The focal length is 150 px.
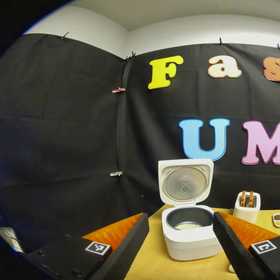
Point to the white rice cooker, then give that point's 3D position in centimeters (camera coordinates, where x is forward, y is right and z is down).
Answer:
(188, 243), at (29.4, 11.5, 33.9)

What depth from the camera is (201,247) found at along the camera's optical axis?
11.33 inches

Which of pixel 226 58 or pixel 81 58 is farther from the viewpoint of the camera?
pixel 81 58

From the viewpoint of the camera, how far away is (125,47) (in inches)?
48.33

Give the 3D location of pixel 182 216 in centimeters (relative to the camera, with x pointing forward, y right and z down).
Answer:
(54.7, 17.6, 39.8)

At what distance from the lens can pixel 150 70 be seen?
1.034 metres

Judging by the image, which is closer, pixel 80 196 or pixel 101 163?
pixel 80 196

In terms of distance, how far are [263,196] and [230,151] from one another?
43.1 centimetres

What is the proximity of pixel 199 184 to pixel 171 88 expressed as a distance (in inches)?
29.46

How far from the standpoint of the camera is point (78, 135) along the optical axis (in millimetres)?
891

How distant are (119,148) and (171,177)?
0.641 m

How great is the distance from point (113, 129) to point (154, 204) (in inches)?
29.46

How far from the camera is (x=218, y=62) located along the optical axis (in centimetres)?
74.6

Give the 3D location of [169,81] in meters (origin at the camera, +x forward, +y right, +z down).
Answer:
(0.948, 0.189, -0.482)

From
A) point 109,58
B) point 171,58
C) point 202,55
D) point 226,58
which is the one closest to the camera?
point 226,58

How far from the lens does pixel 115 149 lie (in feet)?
3.654

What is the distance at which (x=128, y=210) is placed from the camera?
1.086m

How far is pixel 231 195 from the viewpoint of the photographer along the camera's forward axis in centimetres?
71.2
